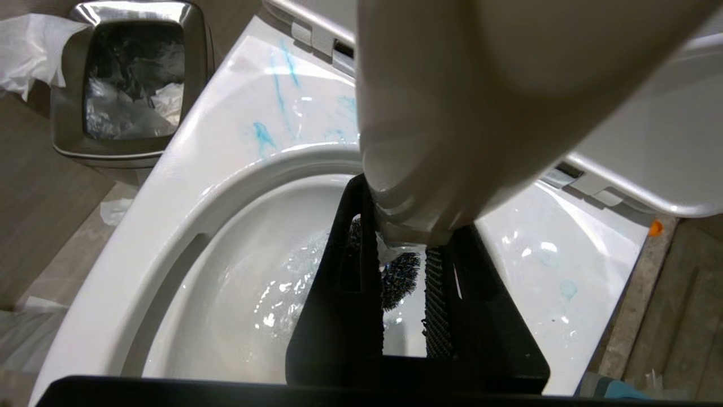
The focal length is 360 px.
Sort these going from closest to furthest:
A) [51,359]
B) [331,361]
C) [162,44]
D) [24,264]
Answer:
[331,361] → [51,359] → [162,44] → [24,264]

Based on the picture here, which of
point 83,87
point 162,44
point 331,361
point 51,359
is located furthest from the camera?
point 162,44

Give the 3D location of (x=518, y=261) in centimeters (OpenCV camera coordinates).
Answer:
(12.8, 4.9, 29.9)

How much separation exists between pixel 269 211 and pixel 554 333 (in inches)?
10.94

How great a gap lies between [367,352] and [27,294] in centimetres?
84.9

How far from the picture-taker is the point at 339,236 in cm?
10.0

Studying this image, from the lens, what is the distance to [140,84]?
53.7cm

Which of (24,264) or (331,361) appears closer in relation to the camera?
(331,361)

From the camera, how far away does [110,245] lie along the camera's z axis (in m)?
0.279

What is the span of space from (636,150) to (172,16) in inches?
20.80

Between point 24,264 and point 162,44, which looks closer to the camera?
point 162,44

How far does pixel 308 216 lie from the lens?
0.401 metres

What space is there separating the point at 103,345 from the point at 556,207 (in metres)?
0.370

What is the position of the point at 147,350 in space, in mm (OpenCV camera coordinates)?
(-181, 126, 305)

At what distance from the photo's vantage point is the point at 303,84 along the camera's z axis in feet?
1.052

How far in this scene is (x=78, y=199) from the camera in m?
0.651

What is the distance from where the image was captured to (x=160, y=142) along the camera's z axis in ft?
1.435

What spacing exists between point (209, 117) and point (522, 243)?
283 millimetres

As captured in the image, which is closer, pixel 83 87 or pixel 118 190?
pixel 83 87

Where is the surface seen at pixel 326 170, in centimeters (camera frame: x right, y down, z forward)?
(-3.5, -2.9, 35.1)

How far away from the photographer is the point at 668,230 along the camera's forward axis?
705mm

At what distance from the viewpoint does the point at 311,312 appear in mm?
77

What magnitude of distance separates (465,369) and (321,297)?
0.108 ft
